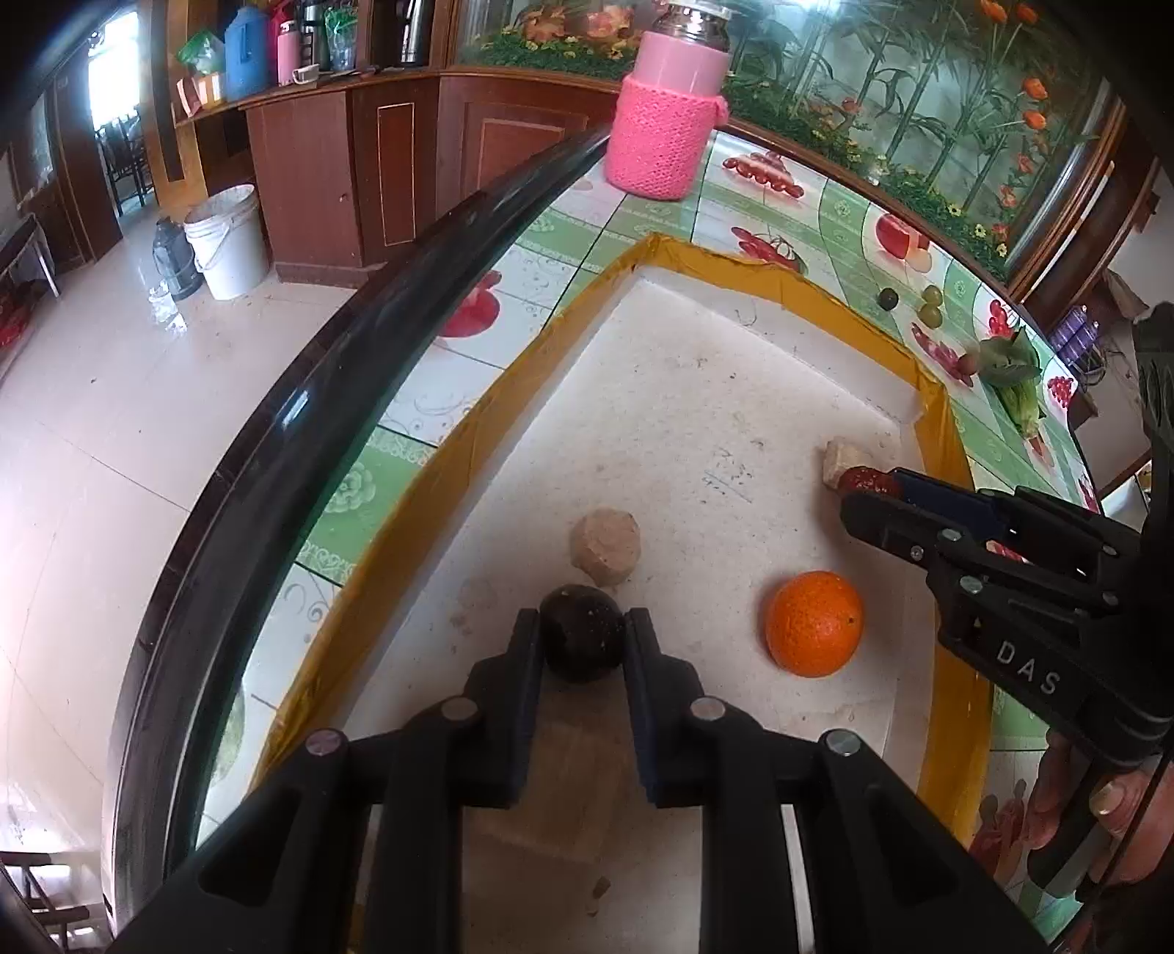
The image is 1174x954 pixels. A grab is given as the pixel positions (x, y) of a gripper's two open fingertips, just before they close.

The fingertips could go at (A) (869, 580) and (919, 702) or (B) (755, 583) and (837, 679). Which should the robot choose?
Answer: B

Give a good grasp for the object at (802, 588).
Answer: [[770, 558], [823, 708]]

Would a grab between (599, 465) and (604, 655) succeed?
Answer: Yes

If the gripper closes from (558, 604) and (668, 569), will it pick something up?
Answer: No

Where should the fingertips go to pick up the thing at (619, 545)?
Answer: [[544, 517], [662, 589]]

